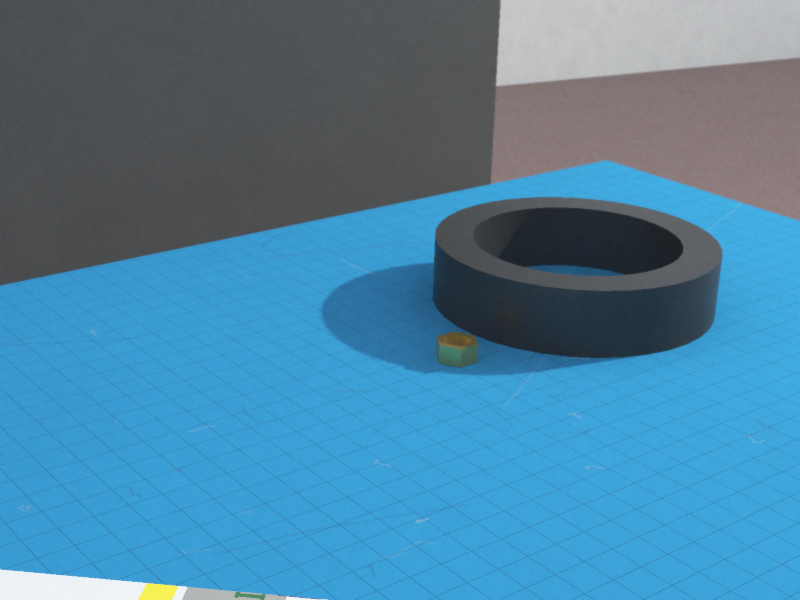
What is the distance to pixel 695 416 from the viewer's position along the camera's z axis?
39.8 centimetres

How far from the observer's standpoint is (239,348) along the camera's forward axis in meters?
0.436

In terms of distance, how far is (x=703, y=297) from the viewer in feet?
1.473

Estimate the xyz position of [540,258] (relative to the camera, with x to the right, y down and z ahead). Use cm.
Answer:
(5.6, -1.6, 51.8)

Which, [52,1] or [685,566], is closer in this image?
[685,566]

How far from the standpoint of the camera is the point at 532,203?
0.515 metres

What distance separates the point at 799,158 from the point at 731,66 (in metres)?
1.235

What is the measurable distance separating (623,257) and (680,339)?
0.071 metres

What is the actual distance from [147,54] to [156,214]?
77 millimetres

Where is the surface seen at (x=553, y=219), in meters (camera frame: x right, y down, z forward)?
(0.060, -0.031, 0.512)

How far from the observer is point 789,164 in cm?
346.0

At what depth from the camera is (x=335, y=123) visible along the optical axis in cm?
68.0

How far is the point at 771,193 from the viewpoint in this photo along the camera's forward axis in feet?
10.519

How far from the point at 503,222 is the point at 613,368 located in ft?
0.315

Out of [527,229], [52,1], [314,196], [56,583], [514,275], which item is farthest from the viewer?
[314,196]

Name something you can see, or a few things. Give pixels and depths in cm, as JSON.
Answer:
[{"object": "nut", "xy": [456, 349], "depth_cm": 42.4}]

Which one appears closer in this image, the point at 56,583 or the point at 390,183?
the point at 56,583

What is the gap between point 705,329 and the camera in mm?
458
